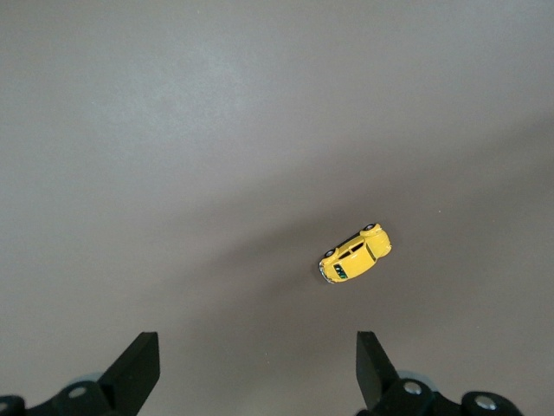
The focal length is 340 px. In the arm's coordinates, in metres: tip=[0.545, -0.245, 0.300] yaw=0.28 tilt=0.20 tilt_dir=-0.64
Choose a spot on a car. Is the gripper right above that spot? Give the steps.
Car: at (355, 255)
Where the gripper would land: (244, 203)
Gap right in the picture: about 0.149 m
Gap up in the picture: about -0.073 m
Picture right, in the arm's axes = (cos(yaw), sin(yaw)) = (cos(0.28), sin(0.28)) = (0.961, 0.276)
Picture up, in the arm's axes = (-sin(yaw), cos(yaw)) = (-0.276, 0.961)
Move = gap right * picture right + gap up * picture up = 0.149 * (0.961, 0.276) + (-0.073) * (-0.276, 0.961) = (0.163, -0.029) m
Goal = tip + move = (0.545, -0.245) + (0.163, -0.029) = (0.708, -0.274) m
Distance to move = sqrt(0.163^2 + (-0.029)^2) = 0.166 m
Lined up (within 0.02 m)? 0.166 >= 0.02, so no
